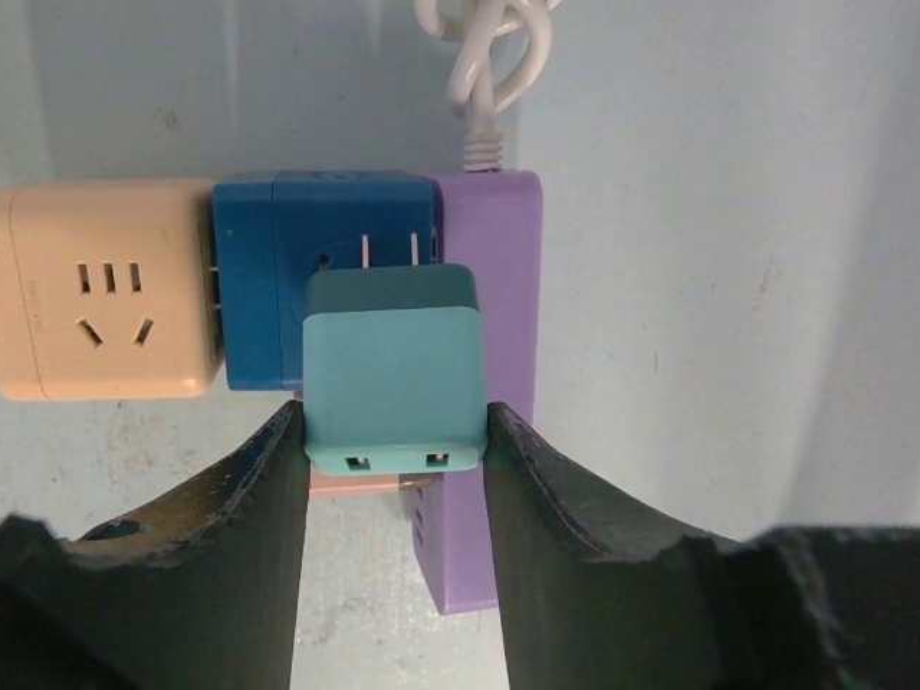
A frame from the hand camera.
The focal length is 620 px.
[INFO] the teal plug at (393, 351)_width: 1.6 in
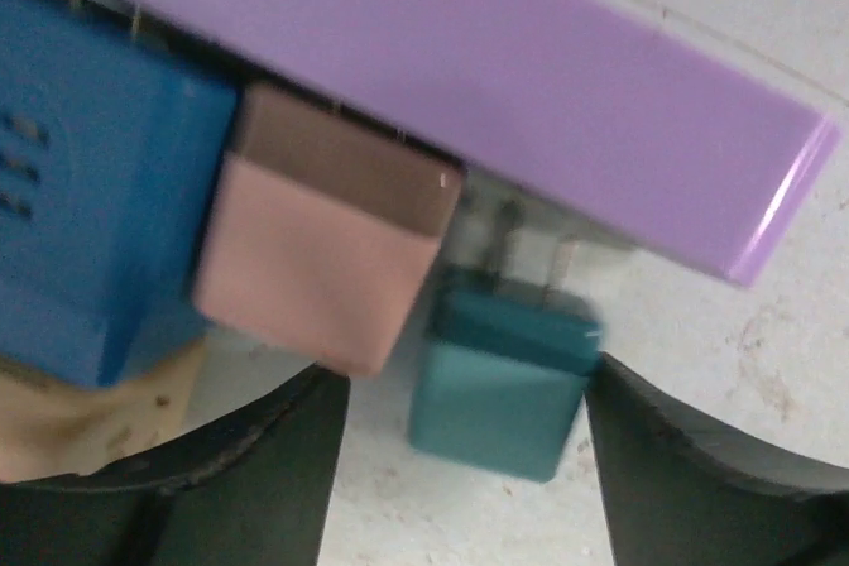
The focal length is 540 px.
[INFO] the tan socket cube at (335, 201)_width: 1.5 in
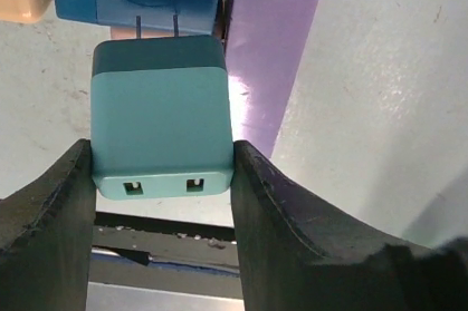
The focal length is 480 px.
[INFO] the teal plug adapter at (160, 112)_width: 1.6 in
